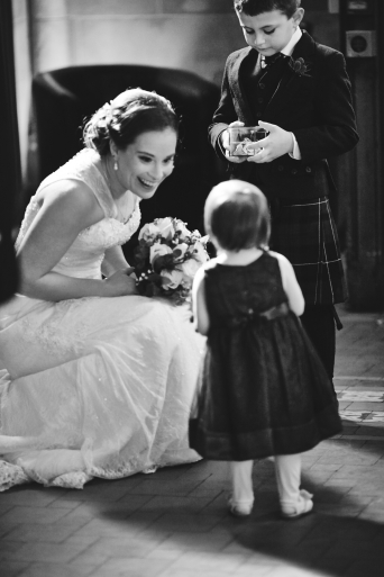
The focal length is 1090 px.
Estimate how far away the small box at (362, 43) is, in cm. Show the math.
Edges: (345, 44), (376, 44)
Physical size ≈ 22.1 cm
Size in pixels = 376 − 345 = 31 px
Distance from the camera = focal length × physical size ÷ size in pixels = 1090 × 22.1 ÷ 31 = 777.1 cm
